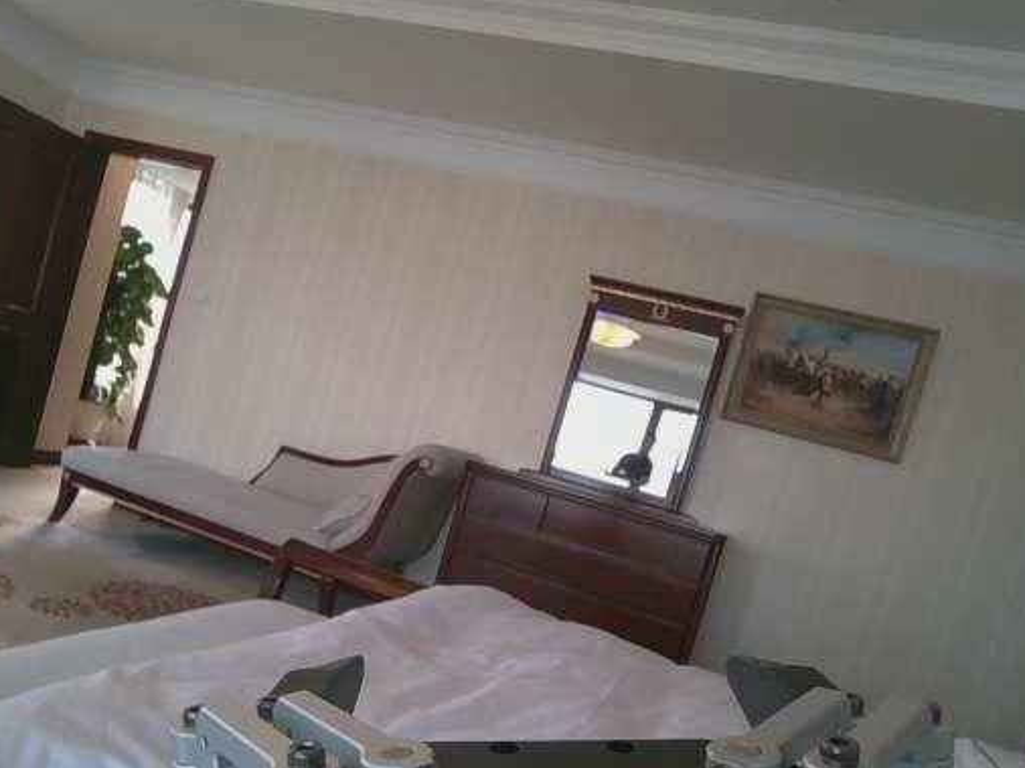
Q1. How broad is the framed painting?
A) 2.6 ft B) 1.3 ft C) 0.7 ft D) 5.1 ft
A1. A

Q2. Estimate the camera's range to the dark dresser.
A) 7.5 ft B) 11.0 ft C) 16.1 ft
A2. B

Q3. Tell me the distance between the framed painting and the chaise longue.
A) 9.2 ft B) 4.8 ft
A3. A

